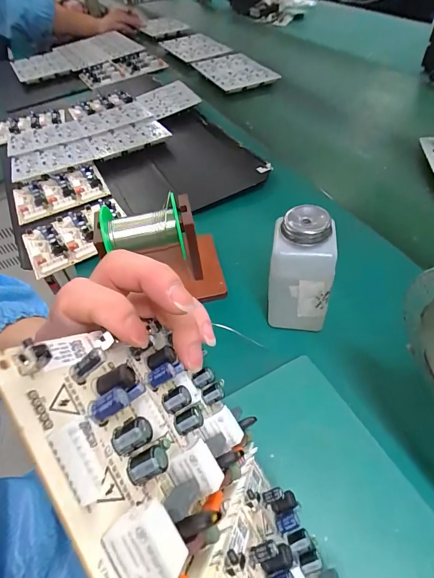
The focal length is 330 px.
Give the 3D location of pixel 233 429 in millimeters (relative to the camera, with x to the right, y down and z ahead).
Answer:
(9, 74, 176)

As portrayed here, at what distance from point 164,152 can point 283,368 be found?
46.0 centimetres

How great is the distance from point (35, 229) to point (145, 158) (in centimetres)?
23.3

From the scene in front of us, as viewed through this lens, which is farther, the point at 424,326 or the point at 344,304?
the point at 344,304

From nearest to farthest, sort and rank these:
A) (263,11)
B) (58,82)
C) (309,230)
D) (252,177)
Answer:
1. (309,230)
2. (252,177)
3. (58,82)
4. (263,11)

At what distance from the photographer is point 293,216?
268mm

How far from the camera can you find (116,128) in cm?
61.8

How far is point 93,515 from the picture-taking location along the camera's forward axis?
0.097m

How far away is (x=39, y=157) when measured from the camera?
1.905ft

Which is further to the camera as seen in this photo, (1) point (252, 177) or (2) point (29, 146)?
(2) point (29, 146)

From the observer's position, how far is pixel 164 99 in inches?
26.83

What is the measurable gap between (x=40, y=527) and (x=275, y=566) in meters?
0.313

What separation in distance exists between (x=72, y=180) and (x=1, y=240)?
342 millimetres

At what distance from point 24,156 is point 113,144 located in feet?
0.511

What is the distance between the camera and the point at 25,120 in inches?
27.99

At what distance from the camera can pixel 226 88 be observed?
2.451ft

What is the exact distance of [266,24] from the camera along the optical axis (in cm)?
101.7

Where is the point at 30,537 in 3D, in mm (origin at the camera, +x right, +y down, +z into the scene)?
(-190, 253, 341)

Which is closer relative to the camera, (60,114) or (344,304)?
(344,304)

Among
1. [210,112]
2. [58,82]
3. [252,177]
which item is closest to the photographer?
[252,177]

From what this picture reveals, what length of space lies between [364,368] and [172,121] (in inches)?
22.28

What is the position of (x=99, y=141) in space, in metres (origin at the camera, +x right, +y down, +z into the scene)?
(-0.209, -0.264, 0.597)

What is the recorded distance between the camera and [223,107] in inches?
30.48
